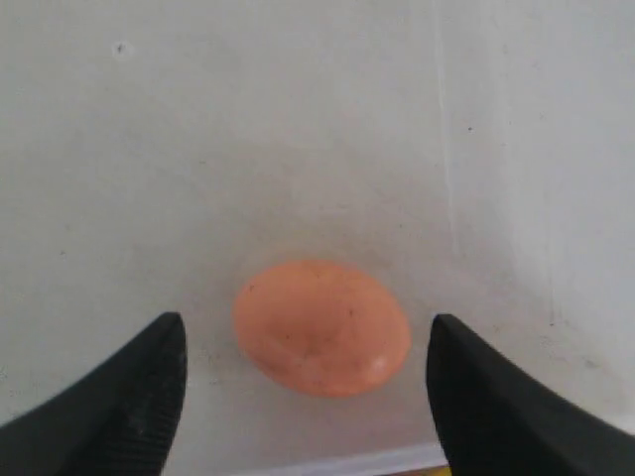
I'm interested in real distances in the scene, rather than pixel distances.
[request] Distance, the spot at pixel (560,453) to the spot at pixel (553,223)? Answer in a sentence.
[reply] The distance from the spot at pixel (560,453) to the spot at pixel (553,223) is 14.5 centimetres.
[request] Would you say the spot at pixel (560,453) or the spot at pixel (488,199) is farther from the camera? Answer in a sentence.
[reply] For the spot at pixel (560,453) versus the spot at pixel (488,199), the deeper object is the spot at pixel (488,199).
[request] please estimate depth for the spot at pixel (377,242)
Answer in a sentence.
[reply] The camera's distance to the spot at pixel (377,242) comes out to 18.7 centimetres.
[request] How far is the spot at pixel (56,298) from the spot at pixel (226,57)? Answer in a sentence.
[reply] The spot at pixel (56,298) and the spot at pixel (226,57) are 10.6 centimetres apart.
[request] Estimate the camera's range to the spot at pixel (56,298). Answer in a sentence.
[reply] From the lens, the spot at pixel (56,298) is about 17.6 centimetres away.
